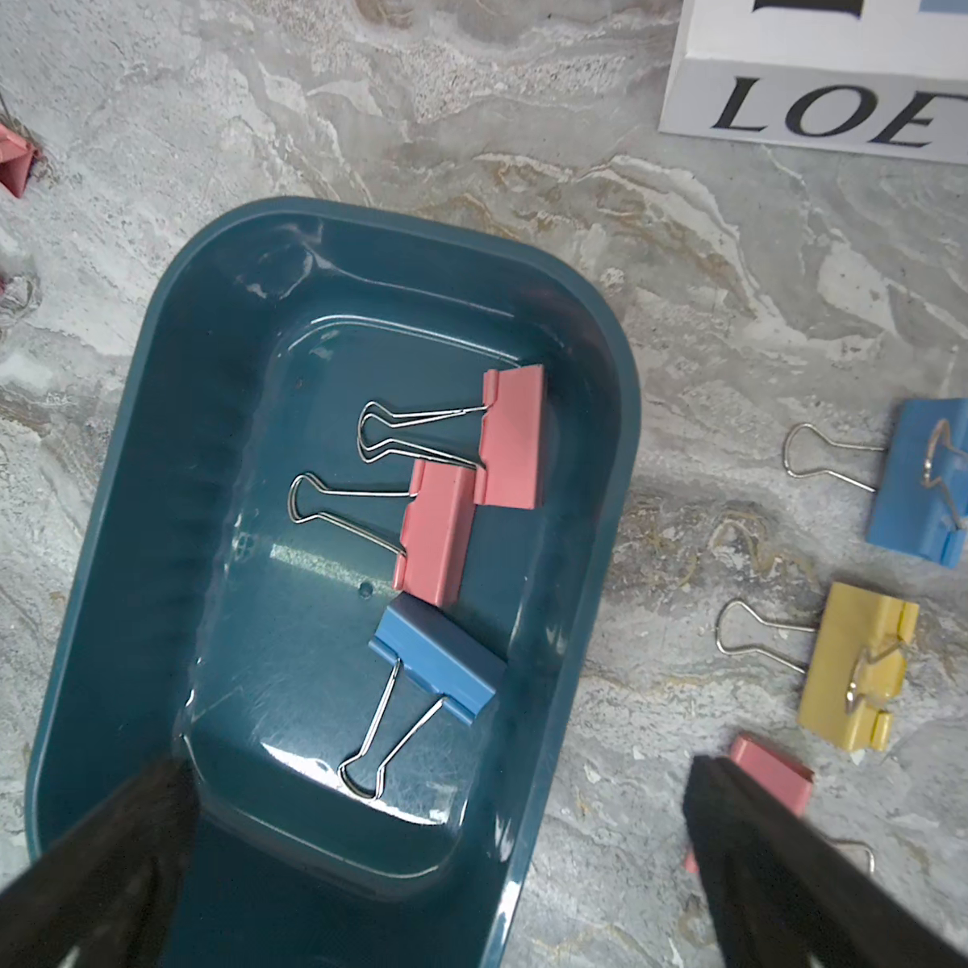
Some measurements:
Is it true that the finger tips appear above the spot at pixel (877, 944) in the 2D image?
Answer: yes
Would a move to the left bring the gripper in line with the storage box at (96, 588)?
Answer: yes
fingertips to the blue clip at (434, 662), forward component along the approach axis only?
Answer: 0.095 m
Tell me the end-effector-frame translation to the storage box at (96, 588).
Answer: 0.121 m to the left, 0.027 m down and 0.087 m forward
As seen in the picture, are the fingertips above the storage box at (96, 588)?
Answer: no
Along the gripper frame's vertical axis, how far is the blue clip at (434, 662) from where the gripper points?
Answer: 0.065 m down
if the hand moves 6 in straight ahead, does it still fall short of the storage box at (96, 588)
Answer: no
